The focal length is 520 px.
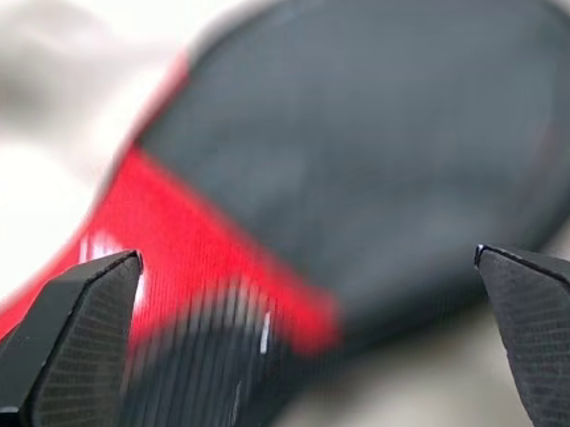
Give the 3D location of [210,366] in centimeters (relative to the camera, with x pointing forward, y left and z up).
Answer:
(16.1, 2.3, -4.8)

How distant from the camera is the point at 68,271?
3.18 inches

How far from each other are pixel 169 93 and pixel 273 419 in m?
0.158

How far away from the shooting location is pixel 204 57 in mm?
252

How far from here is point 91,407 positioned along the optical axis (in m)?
0.072

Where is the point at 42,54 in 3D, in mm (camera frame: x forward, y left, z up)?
(318, 151, 100)

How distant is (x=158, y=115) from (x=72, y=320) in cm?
18.3

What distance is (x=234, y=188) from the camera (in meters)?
0.204

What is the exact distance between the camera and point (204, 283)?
0.176m

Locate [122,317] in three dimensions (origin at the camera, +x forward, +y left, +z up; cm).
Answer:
(8.9, 2.8, -1.8)

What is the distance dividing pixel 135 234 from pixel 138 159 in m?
0.040

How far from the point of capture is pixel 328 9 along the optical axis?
244 mm

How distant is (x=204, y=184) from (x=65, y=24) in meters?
0.195

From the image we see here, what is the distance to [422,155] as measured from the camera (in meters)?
0.188

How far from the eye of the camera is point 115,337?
85 mm

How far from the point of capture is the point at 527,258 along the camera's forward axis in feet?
0.305

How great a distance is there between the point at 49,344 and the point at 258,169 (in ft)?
0.486

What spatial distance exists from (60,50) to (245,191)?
0.620ft
